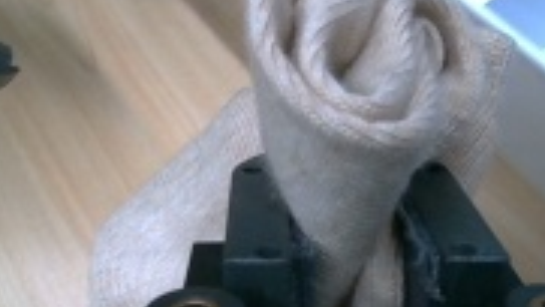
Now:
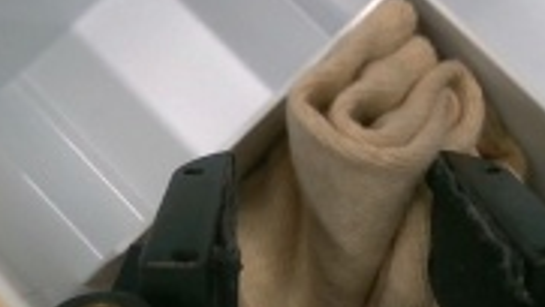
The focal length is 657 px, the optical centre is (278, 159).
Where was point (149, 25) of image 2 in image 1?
out of view
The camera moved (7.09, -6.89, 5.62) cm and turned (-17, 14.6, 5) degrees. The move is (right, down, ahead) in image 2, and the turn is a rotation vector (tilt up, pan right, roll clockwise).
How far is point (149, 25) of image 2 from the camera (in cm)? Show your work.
Match in image 1: out of view, so can't triangulate
Estimated depth ≈ 16.9 cm
